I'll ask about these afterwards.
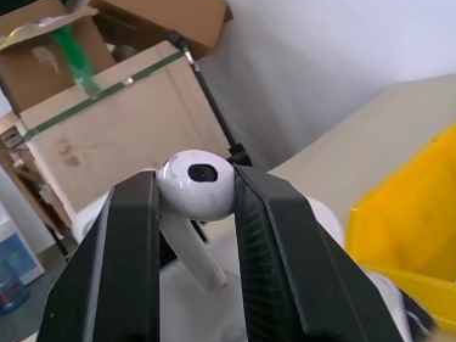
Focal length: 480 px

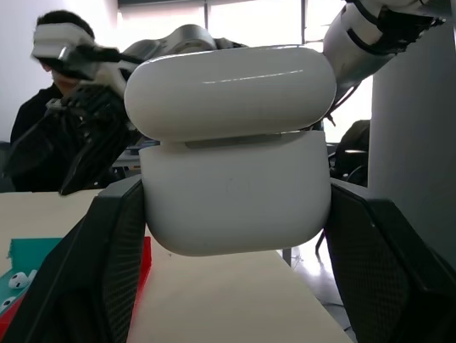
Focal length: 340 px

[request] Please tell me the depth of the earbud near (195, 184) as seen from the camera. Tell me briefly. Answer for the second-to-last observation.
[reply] The depth of the earbud near (195, 184) is 9.8cm.
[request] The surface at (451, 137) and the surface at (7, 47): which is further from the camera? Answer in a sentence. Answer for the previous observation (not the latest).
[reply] Between the surface at (451, 137) and the surface at (7, 47), the object deeper in the scene is the surface at (7, 47).
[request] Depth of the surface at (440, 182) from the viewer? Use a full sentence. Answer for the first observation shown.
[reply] The distance from the camera to the surface at (440, 182) comes out to 44.0cm.
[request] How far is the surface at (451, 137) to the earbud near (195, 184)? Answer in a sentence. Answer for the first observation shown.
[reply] Going straight from the surface at (451, 137) to the earbud near (195, 184) covers 41.0cm.
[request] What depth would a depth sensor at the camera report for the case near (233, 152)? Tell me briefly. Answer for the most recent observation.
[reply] The camera is separated from the case near (233, 152) by 8.7cm.
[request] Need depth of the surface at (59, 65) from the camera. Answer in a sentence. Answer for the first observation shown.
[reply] The estimated depth of the surface at (59, 65) from the camera is 98.4cm.
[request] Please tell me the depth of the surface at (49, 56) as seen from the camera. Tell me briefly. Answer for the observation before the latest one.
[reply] The surface at (49, 56) appears at a camera distance of 97.2cm.
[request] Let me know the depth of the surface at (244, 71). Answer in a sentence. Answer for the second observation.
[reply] The camera sees the surface at (244, 71) at a depth of 7.7cm.
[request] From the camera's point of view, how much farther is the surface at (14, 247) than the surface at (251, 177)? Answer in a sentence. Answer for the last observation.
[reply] The additional distance from the camera to the surface at (14, 247), beyond the surface at (251, 177), is 25.7cm.
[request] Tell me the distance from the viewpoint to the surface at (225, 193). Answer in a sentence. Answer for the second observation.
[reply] The camera sees the surface at (225, 193) at a depth of 8.6cm.
